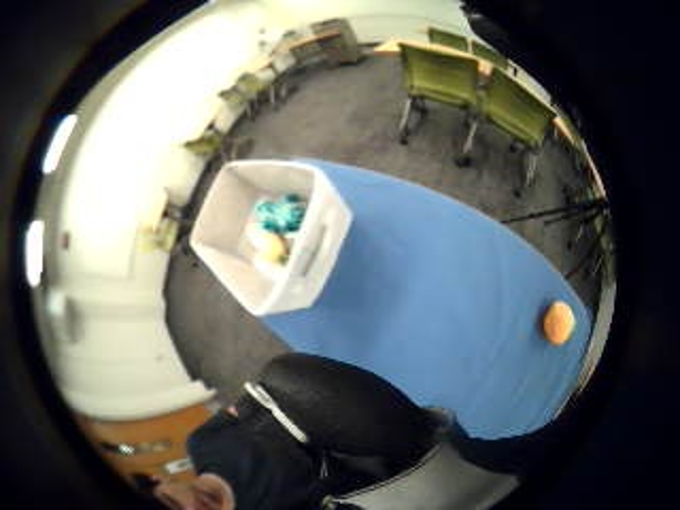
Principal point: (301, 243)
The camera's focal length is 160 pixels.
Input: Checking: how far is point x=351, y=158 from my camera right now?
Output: Approximately 48.5 inches.
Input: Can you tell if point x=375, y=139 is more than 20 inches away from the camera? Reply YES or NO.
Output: YES.
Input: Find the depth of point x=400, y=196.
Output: Approximately 13.2 inches.
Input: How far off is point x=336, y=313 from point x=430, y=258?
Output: Approximately 9.0 inches.
